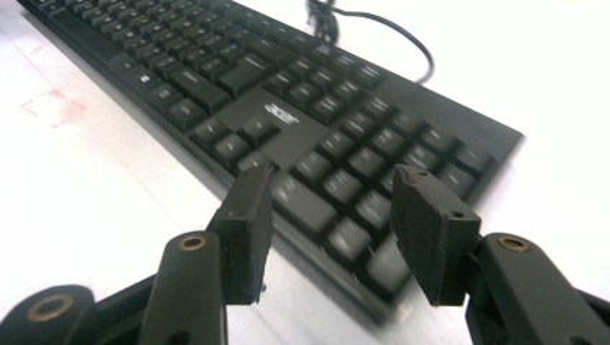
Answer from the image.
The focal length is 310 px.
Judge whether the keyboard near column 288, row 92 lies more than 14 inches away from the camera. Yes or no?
No.

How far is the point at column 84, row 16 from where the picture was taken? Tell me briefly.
Roughly 10.5 inches.

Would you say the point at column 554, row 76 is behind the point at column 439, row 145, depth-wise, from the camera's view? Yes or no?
Yes.

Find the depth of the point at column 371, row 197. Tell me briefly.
5.7 inches.

